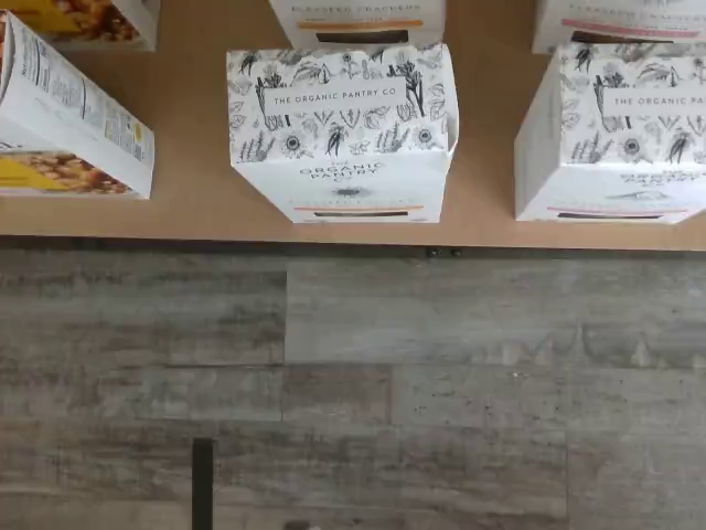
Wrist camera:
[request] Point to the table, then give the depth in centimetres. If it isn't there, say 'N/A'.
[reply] (186, 209), 55.0 cm
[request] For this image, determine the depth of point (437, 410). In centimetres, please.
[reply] 58.3 cm
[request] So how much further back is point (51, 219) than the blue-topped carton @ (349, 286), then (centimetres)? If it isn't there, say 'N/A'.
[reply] N/A
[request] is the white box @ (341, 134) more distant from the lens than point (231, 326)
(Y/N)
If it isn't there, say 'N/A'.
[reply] N
